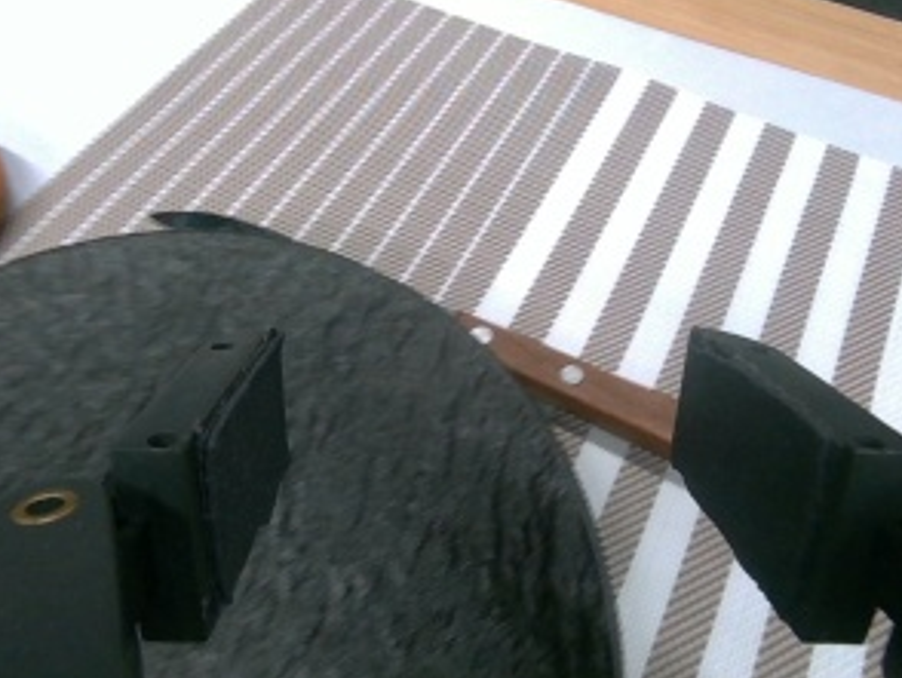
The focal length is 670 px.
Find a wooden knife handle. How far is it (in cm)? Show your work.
Location: (633, 412)
Edges: (555, 403), (576, 359)
Span in the image = sqrt((576 - 555)^2 + (403 - 359)^2) = 49 px
True span ≈ 1.4 cm
Depth = focal length * true span / span in the image = 670 * 1.4 / 49 = 19.1 cm
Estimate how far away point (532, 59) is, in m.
0.255
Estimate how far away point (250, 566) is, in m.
0.154
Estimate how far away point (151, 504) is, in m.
0.073
